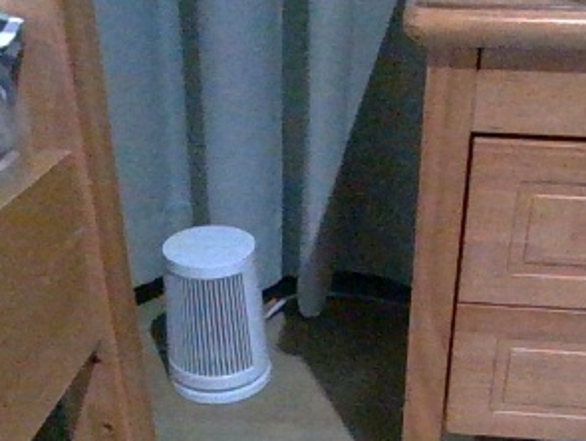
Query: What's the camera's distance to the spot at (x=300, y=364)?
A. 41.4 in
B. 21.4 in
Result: A
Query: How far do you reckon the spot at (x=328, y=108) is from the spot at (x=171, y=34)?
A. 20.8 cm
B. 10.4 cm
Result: A
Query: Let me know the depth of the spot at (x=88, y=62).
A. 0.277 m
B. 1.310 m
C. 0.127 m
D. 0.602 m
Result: D
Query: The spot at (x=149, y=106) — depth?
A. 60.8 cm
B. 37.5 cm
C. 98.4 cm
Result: C
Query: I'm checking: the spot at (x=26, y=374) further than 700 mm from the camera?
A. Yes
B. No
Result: B
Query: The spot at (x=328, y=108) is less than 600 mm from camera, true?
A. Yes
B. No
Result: B
